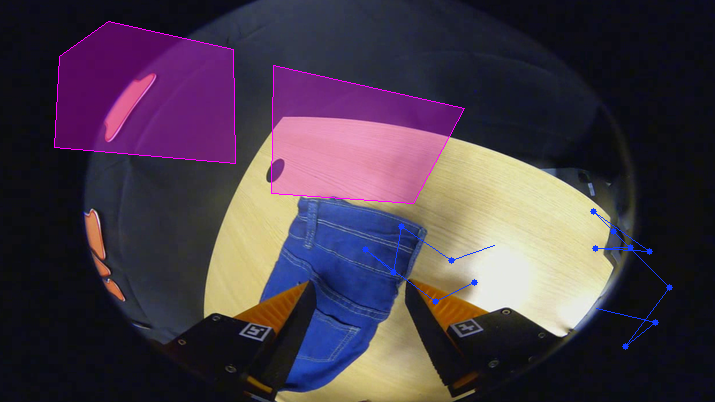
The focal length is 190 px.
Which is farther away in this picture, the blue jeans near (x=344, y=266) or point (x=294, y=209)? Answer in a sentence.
Point (x=294, y=209) is further away.

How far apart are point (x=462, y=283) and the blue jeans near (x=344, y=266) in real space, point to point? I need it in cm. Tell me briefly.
Straight line: 12.2 centimeters.

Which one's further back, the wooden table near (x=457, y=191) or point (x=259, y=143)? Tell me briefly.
Farther: point (x=259, y=143)

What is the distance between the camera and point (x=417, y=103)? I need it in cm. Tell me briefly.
Somewhere near 49.7 centimeters.

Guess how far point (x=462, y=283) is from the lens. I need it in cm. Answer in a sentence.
It's 13.7 centimeters away.

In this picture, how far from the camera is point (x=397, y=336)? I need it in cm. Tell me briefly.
Somewhere near 13.5 centimeters.

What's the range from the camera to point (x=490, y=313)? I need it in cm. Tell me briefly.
Roughly 6.2 centimeters from the viewpoint.

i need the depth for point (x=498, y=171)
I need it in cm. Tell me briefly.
15.5 centimeters or so.

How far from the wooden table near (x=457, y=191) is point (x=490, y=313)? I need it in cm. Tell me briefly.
Straight line: 14.0 centimeters.

